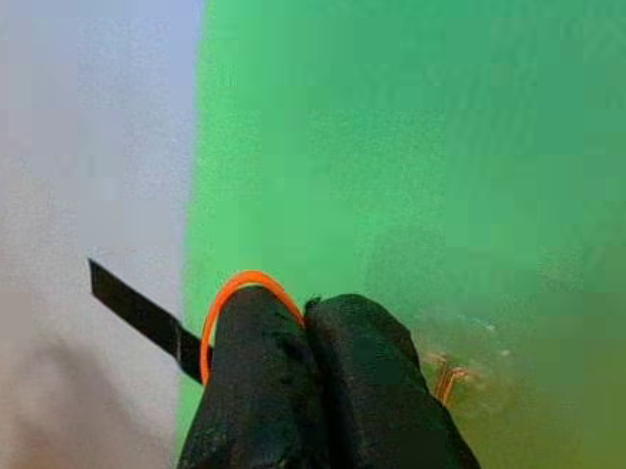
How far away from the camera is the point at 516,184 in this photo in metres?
0.113

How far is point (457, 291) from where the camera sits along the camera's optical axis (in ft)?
0.405

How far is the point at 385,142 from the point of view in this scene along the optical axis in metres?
0.129

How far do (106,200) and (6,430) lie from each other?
0.223 meters

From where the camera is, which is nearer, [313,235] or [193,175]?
[313,235]

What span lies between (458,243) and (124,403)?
0.171 metres

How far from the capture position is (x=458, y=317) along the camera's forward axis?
12.4cm

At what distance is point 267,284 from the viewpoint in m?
0.159

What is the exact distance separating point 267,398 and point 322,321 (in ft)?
0.076

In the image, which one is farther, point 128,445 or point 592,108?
point 128,445

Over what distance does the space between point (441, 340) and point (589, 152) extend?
47mm

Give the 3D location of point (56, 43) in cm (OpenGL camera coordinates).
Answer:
(-9.7, 7.3, -21.6)

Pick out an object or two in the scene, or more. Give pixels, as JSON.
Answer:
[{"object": "orange key ring", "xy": [250, 286]}]

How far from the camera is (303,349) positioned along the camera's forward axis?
0.243 ft

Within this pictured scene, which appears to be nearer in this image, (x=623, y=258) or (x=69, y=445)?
(x=623, y=258)

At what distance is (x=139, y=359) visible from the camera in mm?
219

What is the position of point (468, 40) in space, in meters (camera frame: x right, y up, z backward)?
(0.029, 0.036, -0.114)

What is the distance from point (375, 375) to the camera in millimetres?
69
